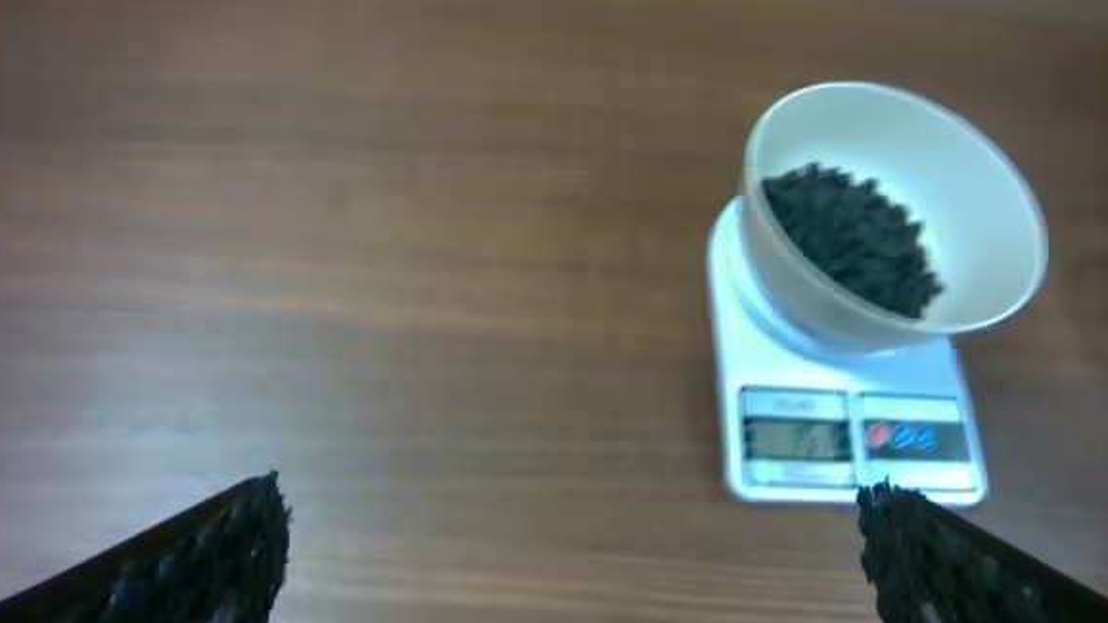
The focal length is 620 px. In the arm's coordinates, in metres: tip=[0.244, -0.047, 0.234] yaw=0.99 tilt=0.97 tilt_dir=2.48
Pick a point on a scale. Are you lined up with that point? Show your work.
Scale: pixel (842, 420)
Where the gripper would land if lowered vertically: (531, 604)
Gap right in the picture ~ 0.173 m
Gap up in the picture ~ 0.097 m
Picture right, in the arm's axes = (cos(yaw), sin(yaw)) = (cos(0.99), sin(0.99)) = (0.549, 0.836)
Picture up, in the arm's axes = (-sin(yaw), cos(yaw)) = (-0.836, 0.549)
Move = gap right * picture right + gap up * picture up = 0.173 * (0.549, 0.836) + 0.097 * (-0.836, 0.549) = (0.014, 0.198) m
Target = tip + move = (0.244, -0.047) + (0.014, 0.198) = (0.258, 0.151) m
Distance to move = sqrt(0.014**2 + 0.198**2) = 0.198 m
Lined up (within 0.02 m)? 0.198 >= 0.02, so no
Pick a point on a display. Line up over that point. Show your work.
Display: pixel (783, 439)
Where the gripper would land if lowered vertically: (531, 604)
Gap right in the picture ~ 0.136 m
Gap up in the picture ~ 0.084 m
Picture right, in the arm's axes = (cos(yaw), sin(yaw)) = (cos(0.99), sin(0.99)) = (0.549, 0.836)
Picture up, in the arm's axes = (-sin(yaw), cos(yaw)) = (-0.836, 0.549)
Move = gap right * picture right + gap up * picture up = 0.136 * (0.549, 0.836) + 0.084 * (-0.836, 0.549) = (0.004, 0.160) m
Target = tip + move = (0.244, -0.047) + (0.004, 0.160) = (0.248, 0.113) m
Distance to move = sqrt(0.004**2 + 0.160**2) = 0.160 m
Already lined up (within 0.02 m)? 0.160 >= 0.02, so no
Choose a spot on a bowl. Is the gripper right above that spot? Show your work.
Bowl: pixel (867, 129)
Where the gripper would land if lowered vertically: (531, 604)
Gap right in the picture ~ 0.196 m
Gap up in the picture ~ 0.270 m
Picture right, in the arm's axes = (cos(yaw), sin(yaw)) = (cos(0.99), sin(0.99)) = (0.549, 0.836)
Picture up, in the arm's axes = (-sin(yaw), cos(yaw)) = (-0.836, 0.549)
Move = gap right * picture right + gap up * picture up = 0.196 * (0.549, 0.836) + 0.270 * (-0.836, 0.549) = (-0.118, 0.312) m
Target = tip + move = (0.244, -0.047) + (-0.118, 0.312) = (0.126, 0.265) m
Distance to move = sqrt((-0.118)**2 + 0.312**2) = 0.334 m
Lined up (within 0.02 m)? 0.334 >= 0.02, so no
